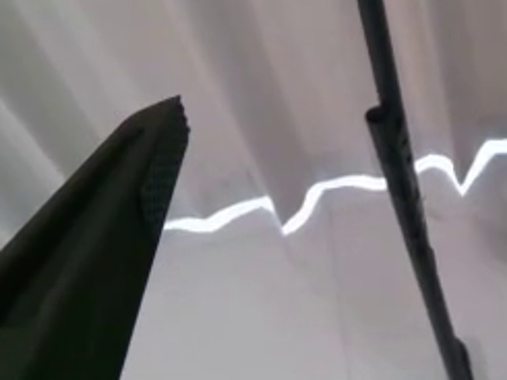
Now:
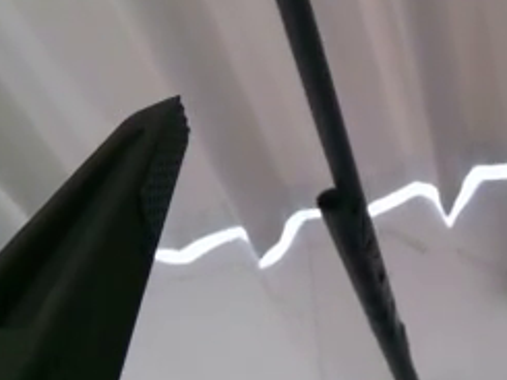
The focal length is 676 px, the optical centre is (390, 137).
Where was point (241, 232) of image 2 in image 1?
[264, 201]
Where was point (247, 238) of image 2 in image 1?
[270, 206]
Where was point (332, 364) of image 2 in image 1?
[353, 321]
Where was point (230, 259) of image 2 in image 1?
[254, 227]
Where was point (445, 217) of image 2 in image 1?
[459, 187]
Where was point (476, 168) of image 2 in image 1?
[489, 141]
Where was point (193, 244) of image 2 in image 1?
[218, 213]
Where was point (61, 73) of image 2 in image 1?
[100, 41]
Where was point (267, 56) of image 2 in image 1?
[294, 28]
